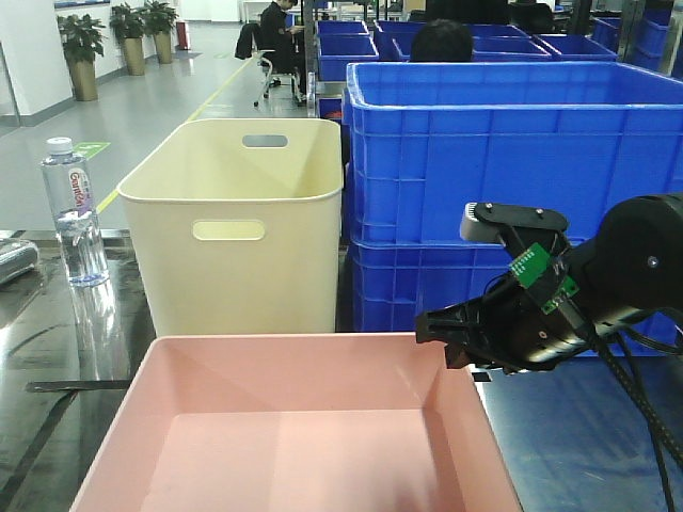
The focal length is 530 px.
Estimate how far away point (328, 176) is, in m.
0.895
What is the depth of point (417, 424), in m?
0.580
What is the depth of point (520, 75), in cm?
82.3
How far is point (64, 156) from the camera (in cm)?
76.5
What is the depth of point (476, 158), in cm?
56.7
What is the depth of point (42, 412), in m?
0.602
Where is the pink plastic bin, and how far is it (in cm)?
(301, 421), 58.3 cm
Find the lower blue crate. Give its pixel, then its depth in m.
(390, 284), 0.638 m
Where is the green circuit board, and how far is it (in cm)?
(534, 265), 34.1 cm
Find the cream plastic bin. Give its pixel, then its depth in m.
(236, 228), 0.946 m
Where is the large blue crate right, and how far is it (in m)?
(426, 142), 0.558 m
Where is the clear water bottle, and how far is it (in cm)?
(67, 174), 77.1 cm
